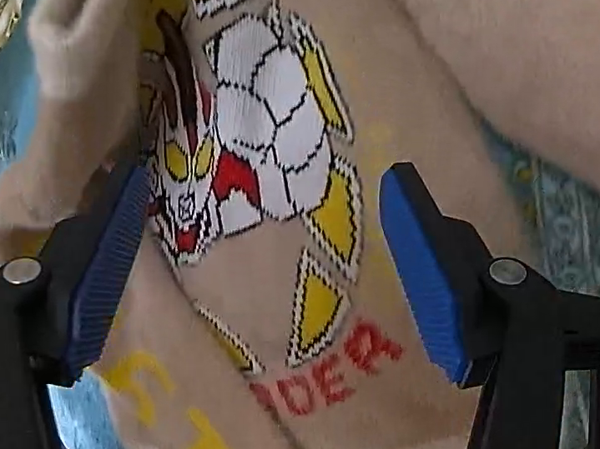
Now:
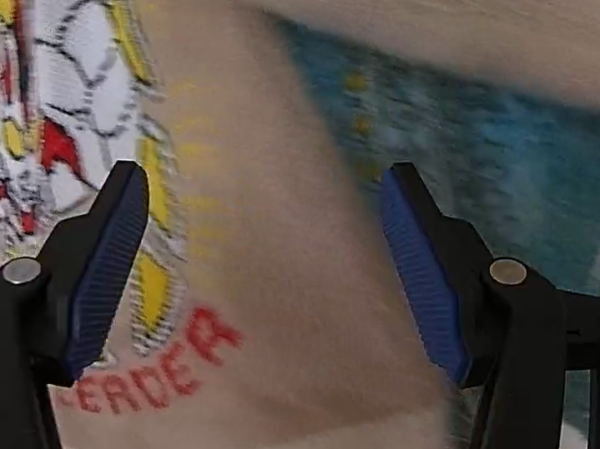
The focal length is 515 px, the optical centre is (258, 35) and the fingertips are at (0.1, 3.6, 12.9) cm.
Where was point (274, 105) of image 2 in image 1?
[460, 160]
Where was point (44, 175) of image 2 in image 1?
[214, 199]
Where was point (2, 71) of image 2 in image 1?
[162, 95]
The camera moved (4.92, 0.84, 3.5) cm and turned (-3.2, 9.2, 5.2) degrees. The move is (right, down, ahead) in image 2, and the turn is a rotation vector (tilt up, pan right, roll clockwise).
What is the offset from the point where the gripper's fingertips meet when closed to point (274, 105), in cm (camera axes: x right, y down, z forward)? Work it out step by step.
Match in image 1: (460, 160)
Lens distortion: too large to triangulate
Depth ≈ 17.3 cm
Right of the camera = (x - centre x) · depth / focal length = (274 - 258) · 17.3 / 515 = 0.5 cm
Down from the camera = (y - centre y) · depth / focal length = (105 - 35) · 17.3 / 515 = 2.4 cm
Offset = (right, down, depth) - fingertips = (0.5, 2.4, 17.3) - (0.1, 3.6, 12.9) = (0.4, -1.2, 4.4) cm
Is that point where the fingertips would close? no
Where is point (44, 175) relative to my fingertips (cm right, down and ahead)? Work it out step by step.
Match in image 1: (214, 199)
Lens distortion: too large to triangulate
Depth ≈ 25.3 cm
Right of the camera ≈ -11.5 cm
Down from the camera ≈ 7.5 cm
Offset = (right, down, depth) - fingertips = (-11.5, 7.5, 25.3) - (0.1, 3.6, 12.9) = (-11.6, 3.9, 12.4) cm
Is that point where the fingertips would close? no
